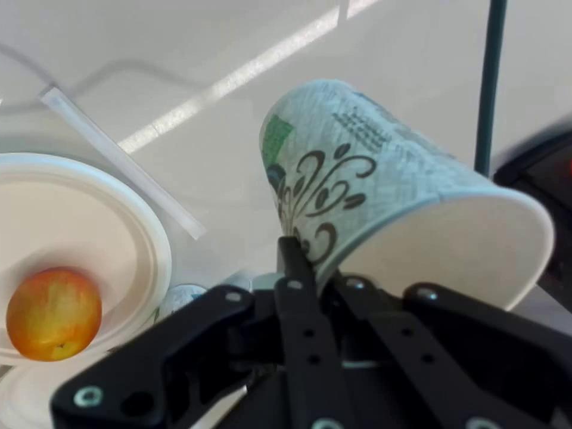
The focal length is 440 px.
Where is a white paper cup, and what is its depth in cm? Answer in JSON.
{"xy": [396, 218], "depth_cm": 12.0}
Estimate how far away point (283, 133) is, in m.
0.190
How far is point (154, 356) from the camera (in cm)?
9.7
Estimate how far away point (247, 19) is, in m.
0.315
